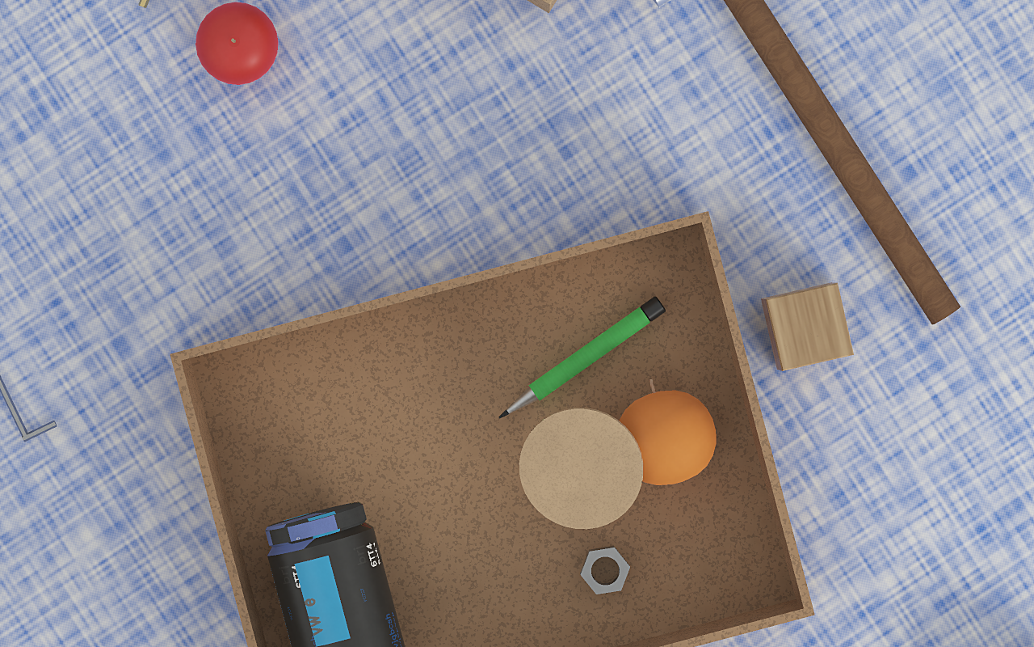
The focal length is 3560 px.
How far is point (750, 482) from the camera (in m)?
2.627
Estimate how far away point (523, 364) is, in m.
2.625
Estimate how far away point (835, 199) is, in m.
2.626
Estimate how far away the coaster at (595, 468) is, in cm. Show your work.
True size ~ 9.0 cm
Edge pixels: (519, 468), (643, 468)
Apparent size = 643 - 519 = 124 px
Depth = focal length * true size / apparent size = 3560 * 9.0 / 124 = 258.4 cm
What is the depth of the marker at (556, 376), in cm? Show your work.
True size ~ 14.5 cm
Edge pixels: (499, 417), (660, 303)
Apparent size = sqrt((660 - 499)**2 + (417 - 303)**2) = 197 px
Depth = focal length * true size / apparent size = 3560 * 14.5 / 197 = 262.0 cm
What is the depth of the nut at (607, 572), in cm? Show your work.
True size ~ 3.7 cm
Edge pixels: (589, 550), (621, 589)
Apparent size = sqrt((621 - 589)**2 + (589 - 550)**2) = 50 px
Depth = focal length * true size / apparent size = 3560 * 3.7 / 50 = 263.4 cm
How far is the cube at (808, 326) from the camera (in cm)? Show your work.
True size ~ 5.7 cm
Edge pixels: (769, 335), (845, 318)
Apparent size = sqrt((845 - 769)**2 + (335 - 318)**2) = 78 px
Depth = focal length * true size / apparent size = 3560 * 5.7 / 78 = 260.2 cm
